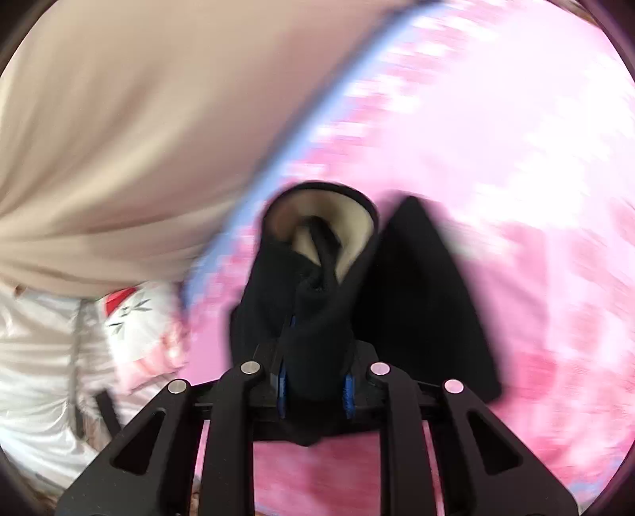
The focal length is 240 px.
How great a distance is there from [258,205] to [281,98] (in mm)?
241

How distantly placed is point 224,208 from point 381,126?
0.420 m

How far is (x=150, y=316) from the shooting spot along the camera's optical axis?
674 mm

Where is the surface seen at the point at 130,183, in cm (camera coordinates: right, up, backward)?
(-33.8, 13.9, -34.0)

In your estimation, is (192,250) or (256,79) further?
(192,250)

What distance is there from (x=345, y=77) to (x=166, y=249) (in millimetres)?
627

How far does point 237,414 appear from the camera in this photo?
0.171 feet

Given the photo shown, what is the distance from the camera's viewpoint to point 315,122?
42.6 cm

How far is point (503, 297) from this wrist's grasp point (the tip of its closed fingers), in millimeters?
167

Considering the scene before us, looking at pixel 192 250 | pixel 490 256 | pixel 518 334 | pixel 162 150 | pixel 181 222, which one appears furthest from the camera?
pixel 192 250

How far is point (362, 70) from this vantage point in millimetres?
365

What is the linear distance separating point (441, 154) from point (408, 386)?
27.3 cm

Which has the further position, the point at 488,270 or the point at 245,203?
the point at 245,203

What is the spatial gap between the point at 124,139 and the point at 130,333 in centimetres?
63.9

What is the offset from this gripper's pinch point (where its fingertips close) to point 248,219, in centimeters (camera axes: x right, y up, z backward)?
(-15.3, 12.9, -41.3)

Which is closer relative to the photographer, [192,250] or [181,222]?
[181,222]

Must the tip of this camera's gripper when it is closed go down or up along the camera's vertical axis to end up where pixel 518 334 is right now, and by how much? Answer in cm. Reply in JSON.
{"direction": "down", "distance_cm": 2.6}

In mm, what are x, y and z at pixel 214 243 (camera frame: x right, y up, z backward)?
(-290, 47, -662)

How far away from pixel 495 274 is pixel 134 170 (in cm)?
52.2

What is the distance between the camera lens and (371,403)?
0.060 meters

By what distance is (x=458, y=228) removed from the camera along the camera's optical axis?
0.704ft

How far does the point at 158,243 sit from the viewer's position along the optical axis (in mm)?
572

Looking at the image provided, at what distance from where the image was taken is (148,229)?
0.507 meters

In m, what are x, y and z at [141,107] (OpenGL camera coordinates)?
(-0.256, 0.224, -0.241)

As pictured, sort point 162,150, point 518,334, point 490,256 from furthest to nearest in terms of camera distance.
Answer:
point 162,150 > point 490,256 > point 518,334

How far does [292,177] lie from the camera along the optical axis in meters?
0.455

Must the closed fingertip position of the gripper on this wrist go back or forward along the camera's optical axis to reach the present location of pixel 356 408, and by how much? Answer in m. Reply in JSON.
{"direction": "back", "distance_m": 0.070}
